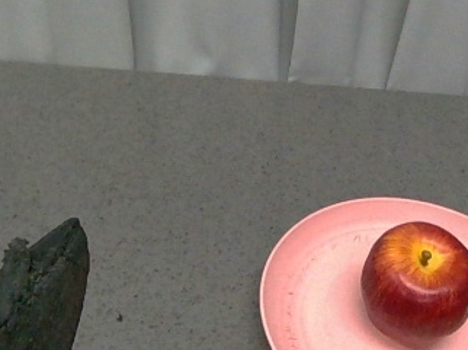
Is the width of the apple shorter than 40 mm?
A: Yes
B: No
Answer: B: No
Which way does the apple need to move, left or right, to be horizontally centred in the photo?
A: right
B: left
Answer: B: left
